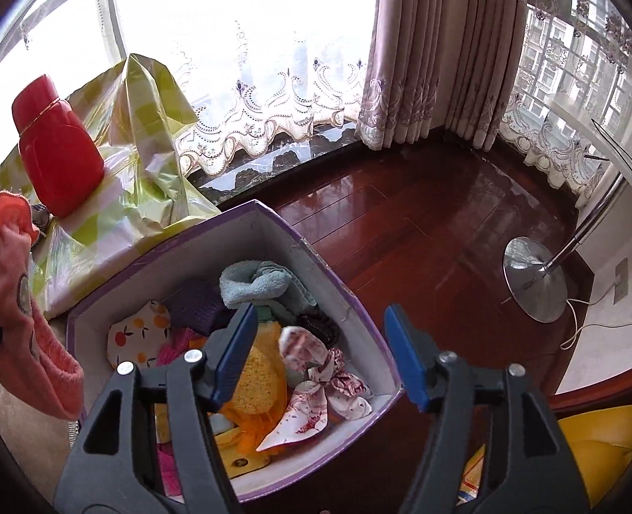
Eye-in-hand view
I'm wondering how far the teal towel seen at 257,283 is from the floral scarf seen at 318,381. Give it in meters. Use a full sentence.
In the real scene, the floral scarf seen at 318,381 and the teal towel seen at 257,283 are separated by 0.116 m, point to point.

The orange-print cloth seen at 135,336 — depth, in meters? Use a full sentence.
The camera sees the orange-print cloth seen at 135,336 at a depth of 0.239 m.

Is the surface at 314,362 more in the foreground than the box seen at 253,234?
yes

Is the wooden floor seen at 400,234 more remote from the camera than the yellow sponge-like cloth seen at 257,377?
yes

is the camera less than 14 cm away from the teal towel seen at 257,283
no

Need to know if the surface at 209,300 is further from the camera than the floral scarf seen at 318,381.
yes

